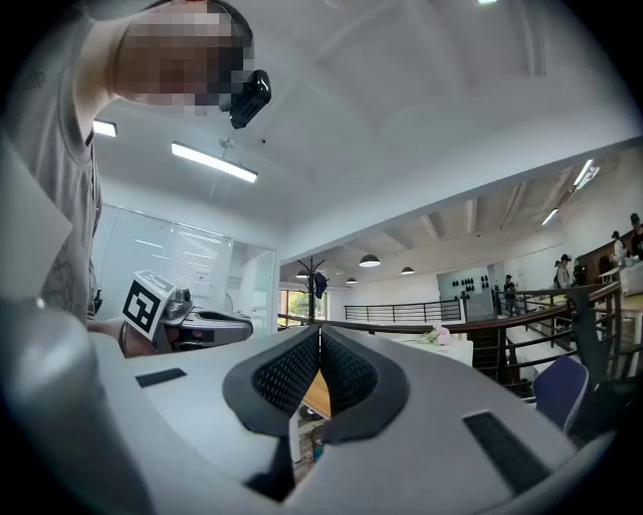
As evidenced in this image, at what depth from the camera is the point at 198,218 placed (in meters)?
2.29

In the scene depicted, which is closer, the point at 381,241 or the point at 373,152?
the point at 373,152

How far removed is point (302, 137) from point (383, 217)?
6.115ft

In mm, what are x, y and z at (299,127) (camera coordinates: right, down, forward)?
(-364, -1963, 1962)

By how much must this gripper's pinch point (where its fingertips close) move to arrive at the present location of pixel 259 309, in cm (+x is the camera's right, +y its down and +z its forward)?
(-137.4, 117.4, 294.6)

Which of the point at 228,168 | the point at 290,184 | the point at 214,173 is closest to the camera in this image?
the point at 228,168

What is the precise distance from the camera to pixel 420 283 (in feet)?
20.40

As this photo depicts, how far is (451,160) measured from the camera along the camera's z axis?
1132 millimetres

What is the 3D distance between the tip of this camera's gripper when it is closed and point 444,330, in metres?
0.83

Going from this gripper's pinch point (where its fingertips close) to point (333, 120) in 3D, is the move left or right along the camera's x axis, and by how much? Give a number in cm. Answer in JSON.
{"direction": "right", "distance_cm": 15.6}

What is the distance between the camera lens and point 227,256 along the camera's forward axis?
98.68 inches

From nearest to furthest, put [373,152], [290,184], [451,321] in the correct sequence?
[373,152] → [290,184] → [451,321]

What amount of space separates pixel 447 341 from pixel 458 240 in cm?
691.7

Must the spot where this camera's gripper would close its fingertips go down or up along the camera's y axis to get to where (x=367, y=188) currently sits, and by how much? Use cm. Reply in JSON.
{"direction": "up", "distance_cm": 93.5}

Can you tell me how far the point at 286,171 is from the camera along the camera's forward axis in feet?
8.97

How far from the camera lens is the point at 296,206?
3.39 m

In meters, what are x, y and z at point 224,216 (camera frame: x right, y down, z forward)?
(-1.943, -0.712, 2.646)

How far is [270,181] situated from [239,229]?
1.18m

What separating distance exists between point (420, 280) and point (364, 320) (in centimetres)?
342.4

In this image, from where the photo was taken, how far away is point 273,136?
2.06 meters

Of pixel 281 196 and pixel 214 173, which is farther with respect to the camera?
pixel 281 196

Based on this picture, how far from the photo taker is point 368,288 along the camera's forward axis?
7758 mm

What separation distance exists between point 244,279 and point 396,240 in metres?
5.34

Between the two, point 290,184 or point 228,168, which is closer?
point 228,168

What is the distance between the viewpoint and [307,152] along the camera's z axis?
2398 mm

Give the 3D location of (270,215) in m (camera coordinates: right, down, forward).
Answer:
(-1.209, -0.857, 3.344)

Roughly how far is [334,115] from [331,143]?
48.4cm
